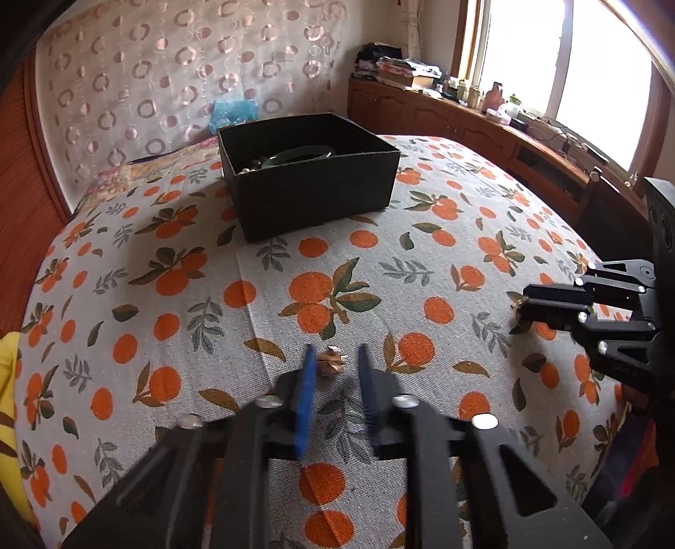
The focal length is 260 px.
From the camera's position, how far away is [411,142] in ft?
1.168

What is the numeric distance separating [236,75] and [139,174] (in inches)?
44.37

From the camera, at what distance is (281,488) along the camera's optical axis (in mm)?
89

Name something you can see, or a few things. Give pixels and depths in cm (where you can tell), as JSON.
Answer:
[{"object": "wooden cabinet", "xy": [464, 127], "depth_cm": 110.9}, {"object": "orange-print cloth", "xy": [338, 270], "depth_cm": 17.2}, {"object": "small copper-coloured ornament", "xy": [331, 364], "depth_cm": 12.4}, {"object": "dark green bangle", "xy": [302, 153]}, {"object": "black open box", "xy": [310, 178], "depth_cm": 16.4}]

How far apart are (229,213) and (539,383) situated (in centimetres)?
27.4

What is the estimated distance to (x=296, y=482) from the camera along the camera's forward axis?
9.2 centimetres

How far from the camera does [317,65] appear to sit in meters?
1.464

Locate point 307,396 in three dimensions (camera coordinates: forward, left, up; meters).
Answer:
(0.084, 0.010, -0.038)

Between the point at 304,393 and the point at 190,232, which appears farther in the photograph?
the point at 190,232

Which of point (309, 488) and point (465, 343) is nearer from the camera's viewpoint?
point (309, 488)

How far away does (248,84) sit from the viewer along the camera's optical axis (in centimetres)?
140.3

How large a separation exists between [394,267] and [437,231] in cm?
6.6

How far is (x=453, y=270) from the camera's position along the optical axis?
0.181 metres

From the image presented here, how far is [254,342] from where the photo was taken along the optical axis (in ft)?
0.442

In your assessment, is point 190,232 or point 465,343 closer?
point 465,343

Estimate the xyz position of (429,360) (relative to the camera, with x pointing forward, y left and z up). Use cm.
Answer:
(13.5, -5.1, -4.1)

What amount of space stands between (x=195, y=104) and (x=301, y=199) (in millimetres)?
1957

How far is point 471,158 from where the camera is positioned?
0.355 metres
